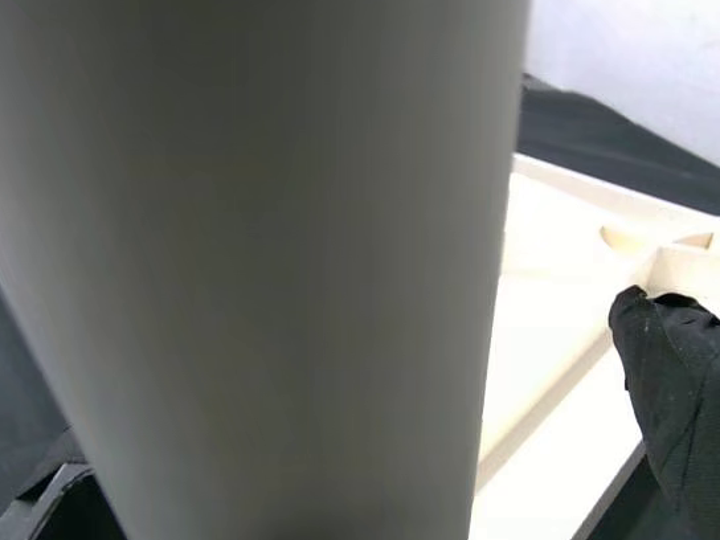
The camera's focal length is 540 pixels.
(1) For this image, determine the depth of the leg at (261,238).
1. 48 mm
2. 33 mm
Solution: 1
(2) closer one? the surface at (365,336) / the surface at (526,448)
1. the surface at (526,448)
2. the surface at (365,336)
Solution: 2
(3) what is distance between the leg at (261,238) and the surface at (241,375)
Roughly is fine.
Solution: 15 mm.
